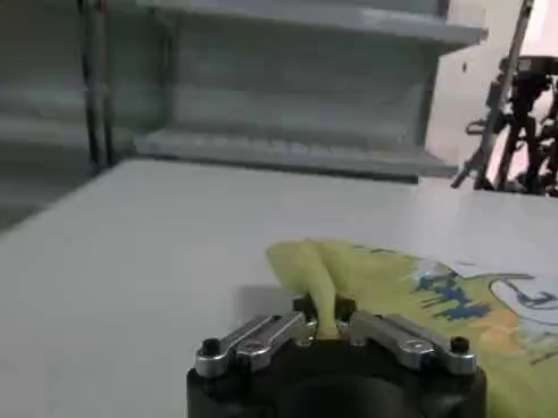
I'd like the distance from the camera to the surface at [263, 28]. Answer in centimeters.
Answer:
126 cm
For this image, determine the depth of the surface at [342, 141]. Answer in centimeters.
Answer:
125 cm
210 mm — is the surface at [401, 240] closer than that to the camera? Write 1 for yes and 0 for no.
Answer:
0
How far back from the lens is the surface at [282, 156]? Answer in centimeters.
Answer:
104 cm
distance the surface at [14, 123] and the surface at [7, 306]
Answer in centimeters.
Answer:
101 cm
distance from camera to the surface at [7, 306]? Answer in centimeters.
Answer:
25 cm
